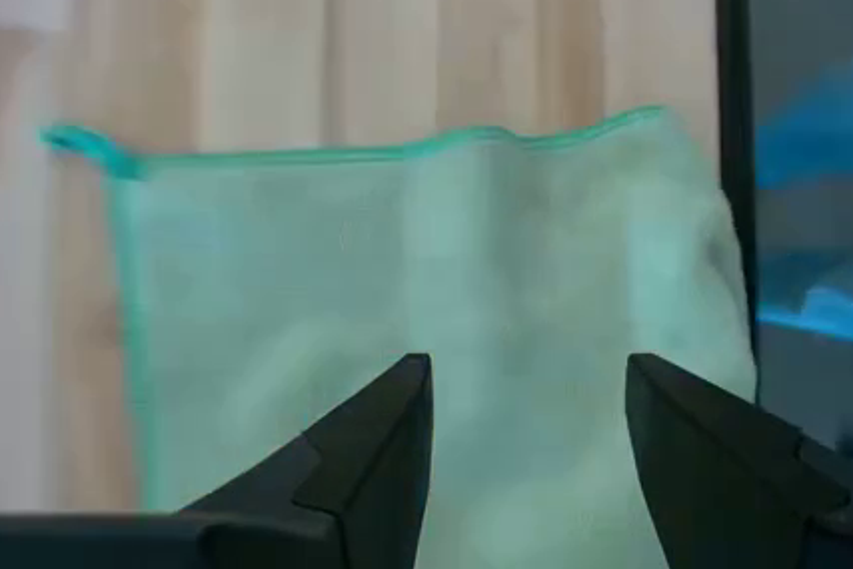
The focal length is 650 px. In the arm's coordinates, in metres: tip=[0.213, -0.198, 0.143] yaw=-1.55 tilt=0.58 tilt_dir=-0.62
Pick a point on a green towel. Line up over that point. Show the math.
Green towel: pixel (528, 258)
Where the gripper would land: (362, 358)
Error right in the image ≈ 0.064 m
Error up in the image ≈ 0.039 m
Image right, in the arm's axes = (cos(yaw), sin(yaw)) = (cos(-1.55), sin(-1.55)) = (0.021, -1.000)
Image up, in the arm's axes = (-sin(yaw), cos(yaw)) = (1.000, 0.021)
Move = error right * image right + error up * image up = 0.064 * (0.021, -1.000) + 0.039 * (1.000, 0.021) = (0.040, -0.063) m
New position = tip + move = (0.213, -0.198) + (0.040, -0.063) = (0.253, -0.261) m
Distance to move = sqrt(0.040^2 + (-0.063)^2) = 0.075 m
Already lined up (within 0.02 m)? 0.075 >= 0.02, so no
